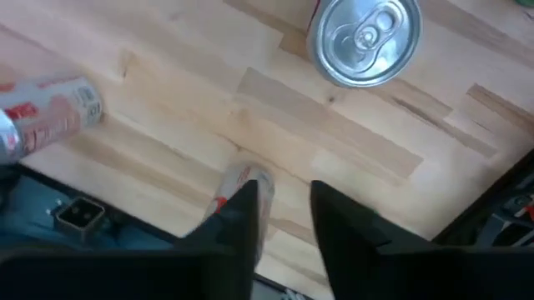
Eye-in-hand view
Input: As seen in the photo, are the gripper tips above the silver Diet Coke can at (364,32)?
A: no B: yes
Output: A: no
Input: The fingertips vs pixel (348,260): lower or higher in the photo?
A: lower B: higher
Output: B: higher
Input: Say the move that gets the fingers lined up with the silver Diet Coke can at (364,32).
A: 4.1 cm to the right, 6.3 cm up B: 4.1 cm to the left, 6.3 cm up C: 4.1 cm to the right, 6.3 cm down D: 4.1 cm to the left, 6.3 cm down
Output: A: 4.1 cm to the right, 6.3 cm up
